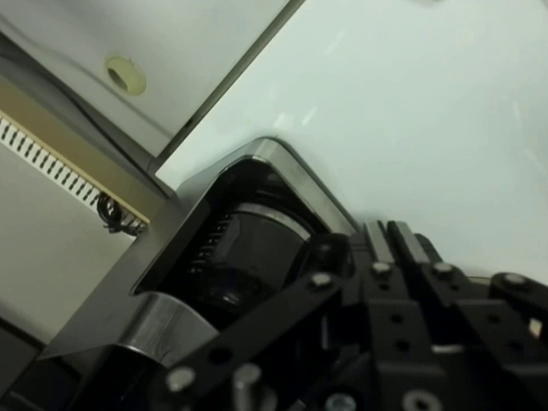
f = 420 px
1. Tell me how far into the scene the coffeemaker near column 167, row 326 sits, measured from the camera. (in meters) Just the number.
0.299
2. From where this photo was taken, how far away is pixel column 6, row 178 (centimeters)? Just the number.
50.1
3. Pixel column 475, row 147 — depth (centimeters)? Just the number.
34.1
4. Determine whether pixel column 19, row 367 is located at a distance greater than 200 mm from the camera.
Yes
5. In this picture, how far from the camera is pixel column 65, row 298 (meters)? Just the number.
0.589
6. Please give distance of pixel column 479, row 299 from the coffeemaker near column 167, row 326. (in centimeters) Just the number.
24.1
